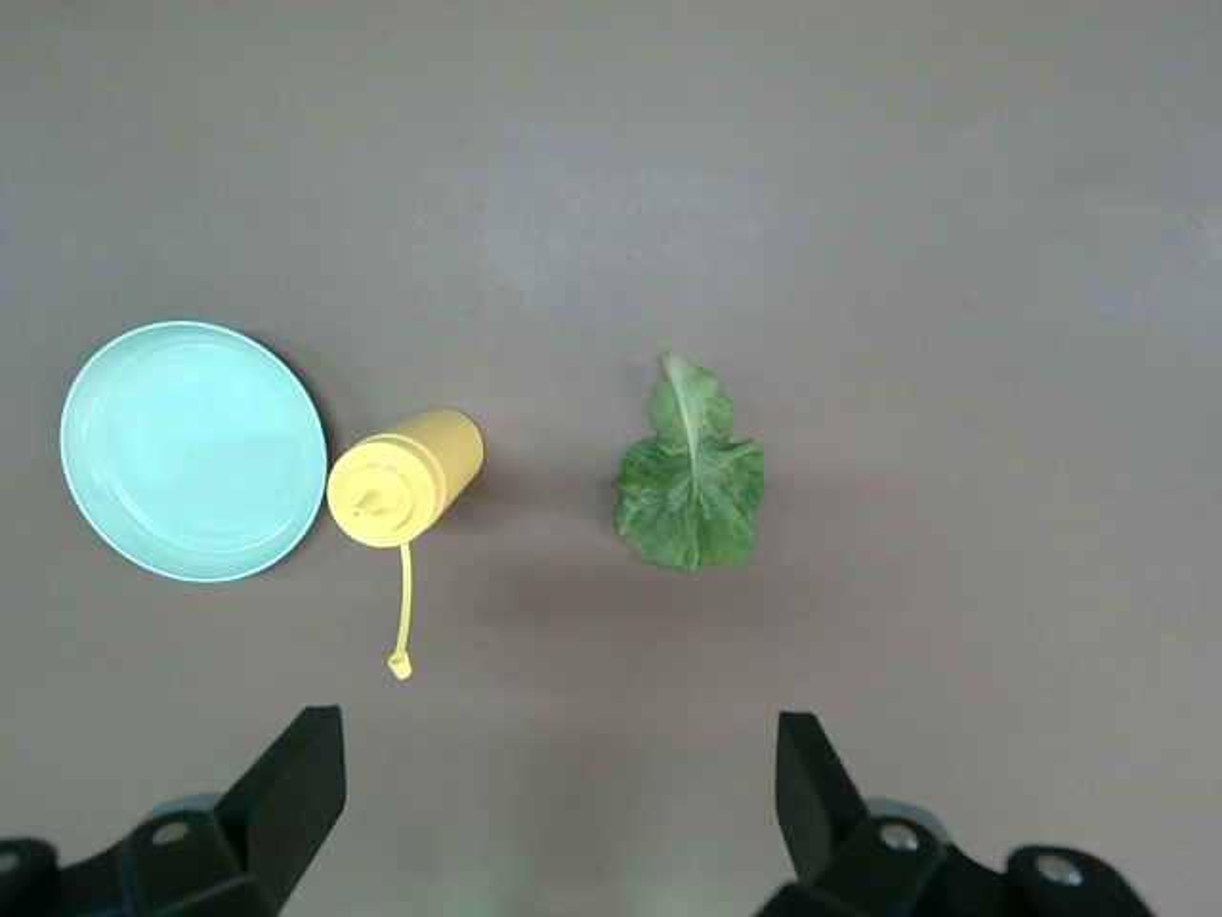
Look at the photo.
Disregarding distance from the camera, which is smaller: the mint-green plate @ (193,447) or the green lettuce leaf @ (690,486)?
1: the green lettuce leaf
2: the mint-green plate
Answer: 1
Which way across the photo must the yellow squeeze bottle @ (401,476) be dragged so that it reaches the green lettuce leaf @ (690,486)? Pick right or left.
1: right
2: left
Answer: 1
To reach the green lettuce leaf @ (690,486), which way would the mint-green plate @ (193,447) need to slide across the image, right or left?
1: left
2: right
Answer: 2
